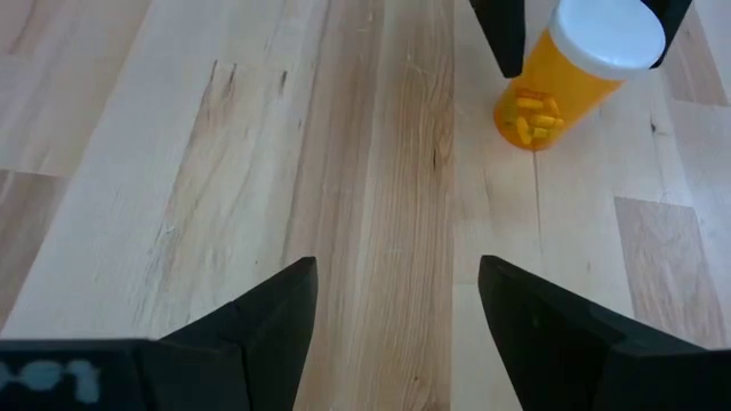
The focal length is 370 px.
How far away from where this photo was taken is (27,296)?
0.141 m

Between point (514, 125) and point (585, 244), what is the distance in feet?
0.227

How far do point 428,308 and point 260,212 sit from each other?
85 mm

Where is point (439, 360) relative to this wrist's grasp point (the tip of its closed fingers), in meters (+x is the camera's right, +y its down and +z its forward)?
(0.019, 0.043, 0.042)

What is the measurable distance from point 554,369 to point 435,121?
14.8cm

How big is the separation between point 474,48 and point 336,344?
0.183 metres

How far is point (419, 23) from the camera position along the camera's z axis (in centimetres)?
22.2

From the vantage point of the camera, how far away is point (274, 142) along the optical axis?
0.589 ft

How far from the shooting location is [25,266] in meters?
0.145

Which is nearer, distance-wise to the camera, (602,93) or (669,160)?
(602,93)

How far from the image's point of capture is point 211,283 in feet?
0.497

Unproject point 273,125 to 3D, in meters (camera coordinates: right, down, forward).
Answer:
(-0.047, -0.042, 0.183)

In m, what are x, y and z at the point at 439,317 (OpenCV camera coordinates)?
(0.030, 0.047, 0.158)

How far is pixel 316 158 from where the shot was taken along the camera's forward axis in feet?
0.588

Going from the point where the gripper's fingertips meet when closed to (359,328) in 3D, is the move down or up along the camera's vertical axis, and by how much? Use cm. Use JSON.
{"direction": "down", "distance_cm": 3.0}

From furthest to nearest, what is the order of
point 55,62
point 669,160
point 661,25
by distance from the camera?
1. point 669,160
2. point 55,62
3. point 661,25

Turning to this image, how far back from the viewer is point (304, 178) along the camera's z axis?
0.572 feet

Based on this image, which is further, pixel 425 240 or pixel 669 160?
pixel 669 160

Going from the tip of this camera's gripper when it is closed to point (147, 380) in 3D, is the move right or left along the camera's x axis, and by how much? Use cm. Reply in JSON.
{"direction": "left", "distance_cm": 3.3}

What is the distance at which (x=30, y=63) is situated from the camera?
0.179m

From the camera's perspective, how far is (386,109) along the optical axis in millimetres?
195

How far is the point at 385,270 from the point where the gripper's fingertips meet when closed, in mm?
54

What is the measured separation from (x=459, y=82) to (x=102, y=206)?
18.7 centimetres

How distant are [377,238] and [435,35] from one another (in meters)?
0.132

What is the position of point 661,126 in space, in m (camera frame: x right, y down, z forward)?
(0.173, -0.049, 0.216)

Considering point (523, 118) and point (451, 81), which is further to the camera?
point (451, 81)

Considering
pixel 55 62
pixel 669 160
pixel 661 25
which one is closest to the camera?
pixel 661 25
